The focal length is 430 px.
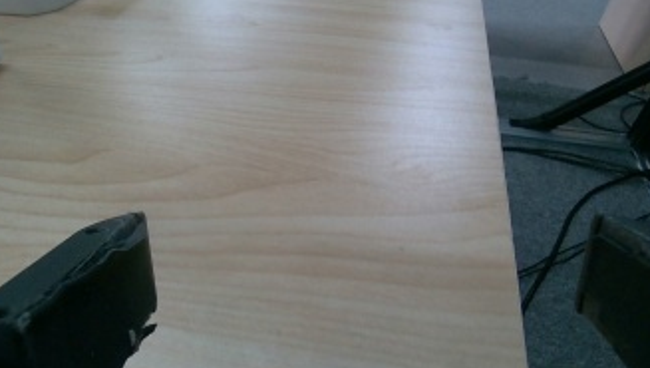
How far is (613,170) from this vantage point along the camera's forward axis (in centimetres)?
115.8

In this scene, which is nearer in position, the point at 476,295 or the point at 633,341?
the point at 633,341

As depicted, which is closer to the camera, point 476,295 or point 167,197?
point 476,295

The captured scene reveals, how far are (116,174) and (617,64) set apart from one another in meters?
1.872

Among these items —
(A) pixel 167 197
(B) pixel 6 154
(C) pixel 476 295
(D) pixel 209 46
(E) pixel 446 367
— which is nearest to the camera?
(E) pixel 446 367

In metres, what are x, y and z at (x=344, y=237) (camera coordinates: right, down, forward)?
(0.008, 0.023, 0.180)

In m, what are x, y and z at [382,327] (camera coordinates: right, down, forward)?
(0.020, 0.051, 0.150)

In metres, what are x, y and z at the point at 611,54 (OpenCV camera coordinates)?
(1.096, -0.494, 1.654)

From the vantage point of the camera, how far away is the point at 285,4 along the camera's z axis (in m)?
0.355

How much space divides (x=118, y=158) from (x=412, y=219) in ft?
0.481

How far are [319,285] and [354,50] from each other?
19.0 cm

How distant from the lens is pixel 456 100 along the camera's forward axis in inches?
10.07

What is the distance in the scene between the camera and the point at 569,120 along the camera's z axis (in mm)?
1245

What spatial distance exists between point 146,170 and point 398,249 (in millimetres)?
126

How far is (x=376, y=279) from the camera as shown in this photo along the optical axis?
16.5 centimetres

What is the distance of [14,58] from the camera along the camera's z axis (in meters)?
0.289

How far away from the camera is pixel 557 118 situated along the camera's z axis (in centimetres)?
124.5

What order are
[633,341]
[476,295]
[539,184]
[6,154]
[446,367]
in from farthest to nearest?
[539,184], [6,154], [476,295], [446,367], [633,341]

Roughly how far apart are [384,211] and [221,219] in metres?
0.071

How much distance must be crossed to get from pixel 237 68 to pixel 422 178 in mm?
145

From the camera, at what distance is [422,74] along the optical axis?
0.277 metres

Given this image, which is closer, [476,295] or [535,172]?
[476,295]

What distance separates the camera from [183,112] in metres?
0.245
